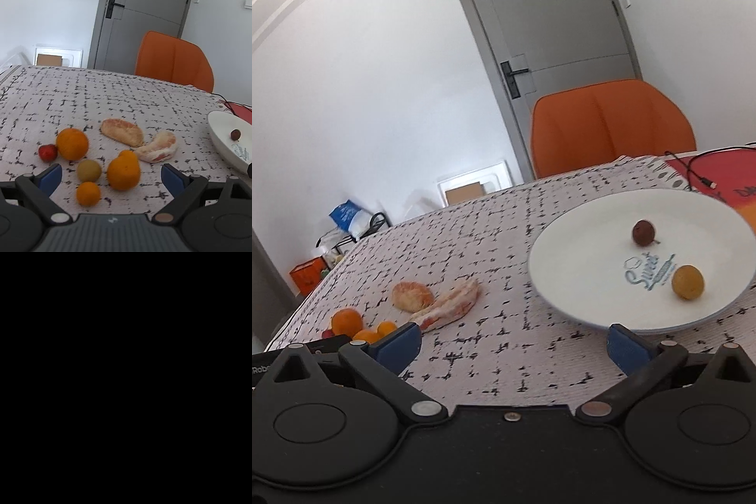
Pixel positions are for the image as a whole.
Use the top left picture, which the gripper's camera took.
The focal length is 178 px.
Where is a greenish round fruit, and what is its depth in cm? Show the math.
Position in the image: (89, 170)
Edge pixels: (76, 171), (101, 170)
Apparent size = sqrt((101 - 76)**2 + (171 - 170)**2) = 25 px
Actual size ~ 2.8 cm
Distance = focal length * actual size / apparent size = 178 * 2.8 / 25 = 19.9 cm
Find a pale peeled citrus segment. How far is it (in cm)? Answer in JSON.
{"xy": [158, 147], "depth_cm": 24.7}
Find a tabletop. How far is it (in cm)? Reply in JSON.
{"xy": [90, 98], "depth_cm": 35.6}
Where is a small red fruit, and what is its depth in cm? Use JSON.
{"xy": [47, 152], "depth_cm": 19.3}
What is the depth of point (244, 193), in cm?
7.0
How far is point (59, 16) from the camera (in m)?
1.35
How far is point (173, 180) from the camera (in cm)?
11.4
